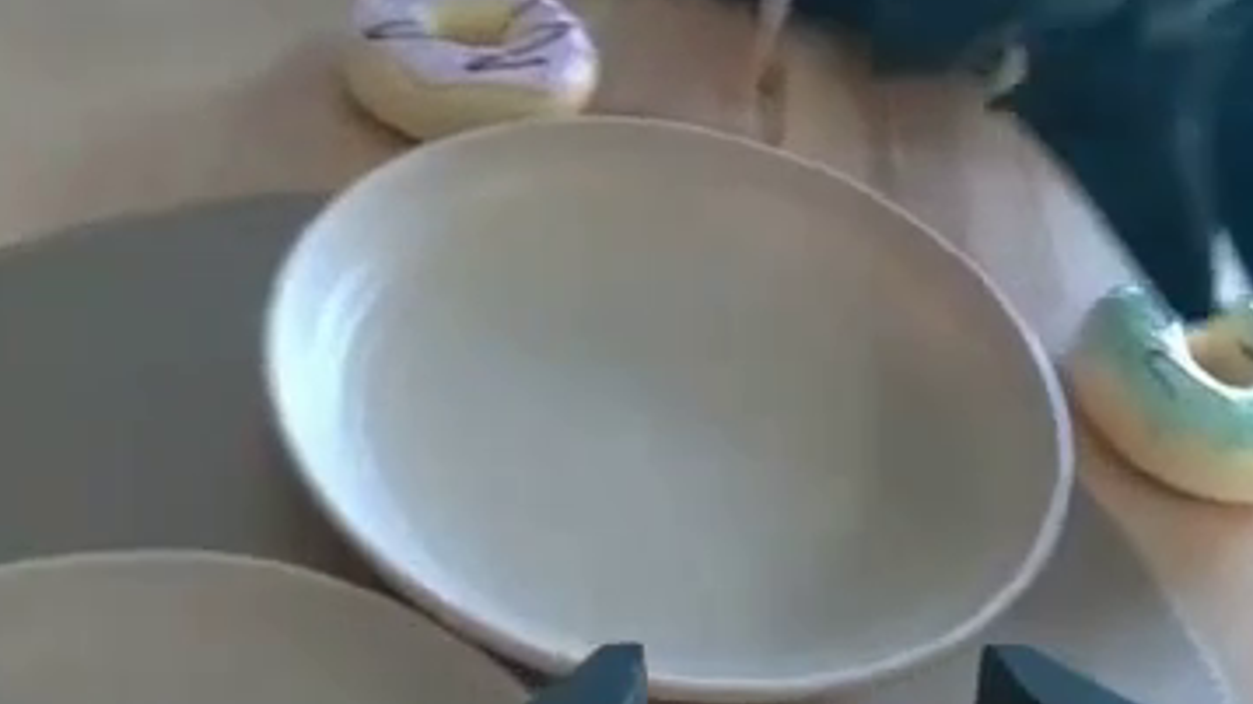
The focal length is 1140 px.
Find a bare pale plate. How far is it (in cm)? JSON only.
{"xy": [670, 397], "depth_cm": 30.2}
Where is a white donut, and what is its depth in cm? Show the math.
Pixel: (474, 54)
Edge pixels: (348, 66), (583, 27)
Size in the image = √((583 − 348)² + (66 − 27)²) = 238 px
Real size ≈ 7.8 cm
Depth = focal length × real size ÷ size in the image = 1140 × 7.8 ÷ 238 = 37.4 cm
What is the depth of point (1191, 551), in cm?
31.6
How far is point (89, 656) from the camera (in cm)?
21.5
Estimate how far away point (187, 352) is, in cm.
28.3
